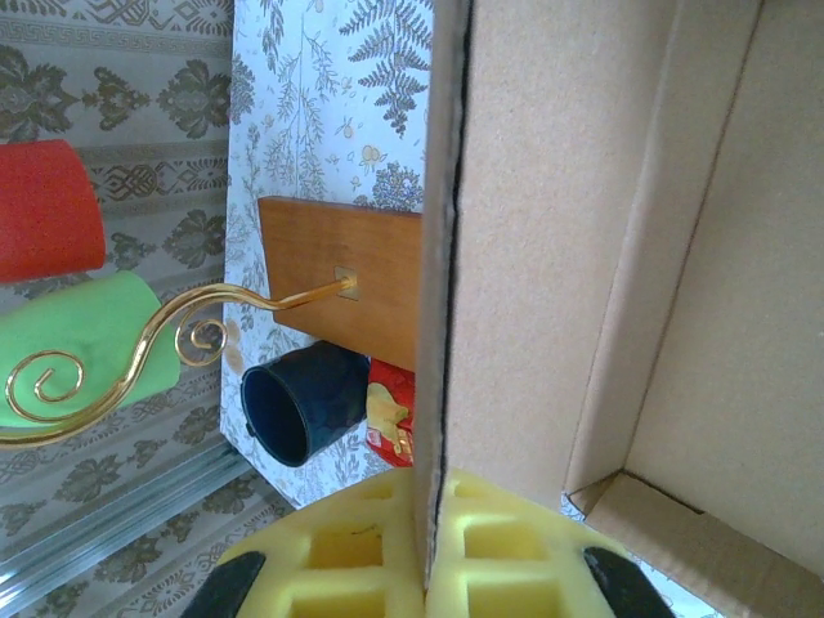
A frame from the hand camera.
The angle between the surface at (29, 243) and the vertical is 14 deg.
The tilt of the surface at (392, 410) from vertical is 82 deg.
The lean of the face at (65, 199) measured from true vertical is 13 deg.
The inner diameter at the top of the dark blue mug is 83 mm.
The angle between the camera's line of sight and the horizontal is 46 deg.
